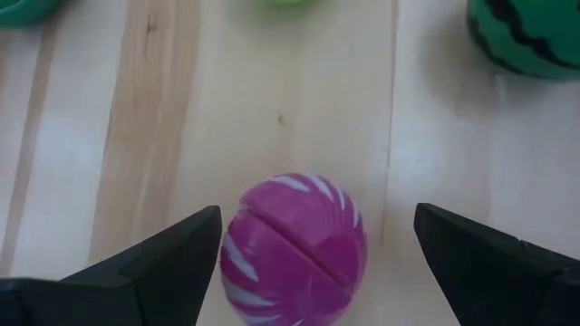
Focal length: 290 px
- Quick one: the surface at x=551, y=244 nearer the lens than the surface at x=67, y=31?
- yes
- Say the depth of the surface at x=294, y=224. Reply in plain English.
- Around 83 millimetres.
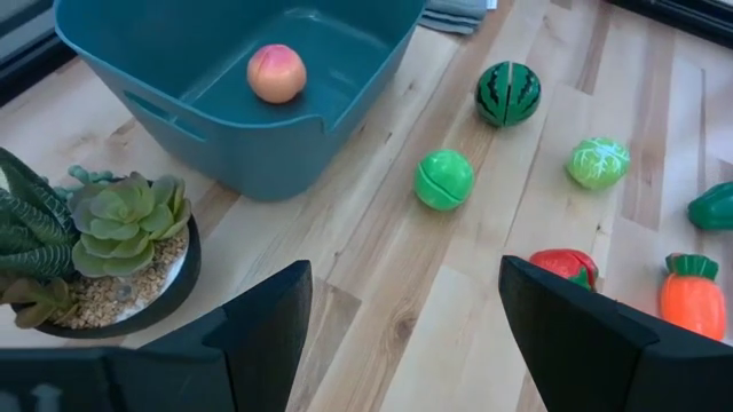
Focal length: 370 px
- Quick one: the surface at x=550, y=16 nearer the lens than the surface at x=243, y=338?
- no
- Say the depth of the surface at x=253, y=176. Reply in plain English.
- Around 268 millimetres.
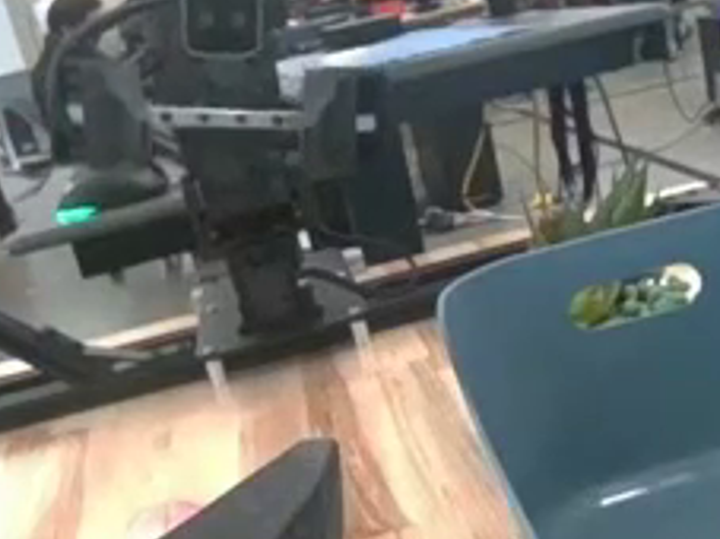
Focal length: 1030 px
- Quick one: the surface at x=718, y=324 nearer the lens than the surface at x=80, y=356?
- yes
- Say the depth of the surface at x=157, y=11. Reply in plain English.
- Around 617 millimetres.
